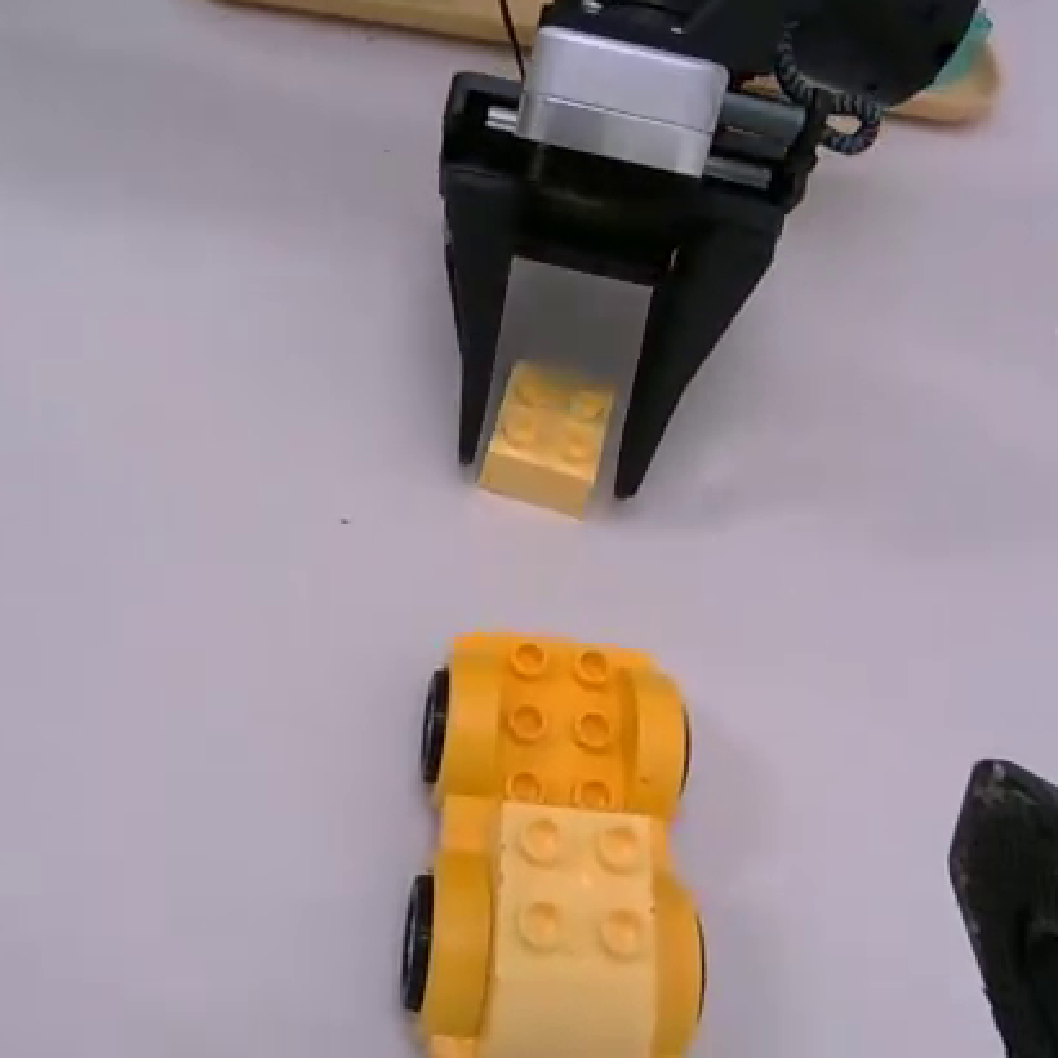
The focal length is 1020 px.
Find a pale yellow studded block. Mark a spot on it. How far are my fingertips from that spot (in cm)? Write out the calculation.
Where the fingertips would meet: pixel (464, 824), depth ≈ 9.5 cm
Pale yellow studded block: pixel (543, 460), depth ≈ 28.5 cm
Ahead = object depth − fingertip depth = 28.5 − 9.5 = 19.0 cm
Right of the fingertips ≈ 2.3 cm
Down from the fingertips ≈ -3.3 cm
Distance = √(ahead² + right² + down²) = √(19.0² + 2.3² + (-3.3)²) = 19.4 cm
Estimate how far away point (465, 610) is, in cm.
27.4
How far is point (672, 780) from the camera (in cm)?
22.6
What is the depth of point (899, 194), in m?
0.41
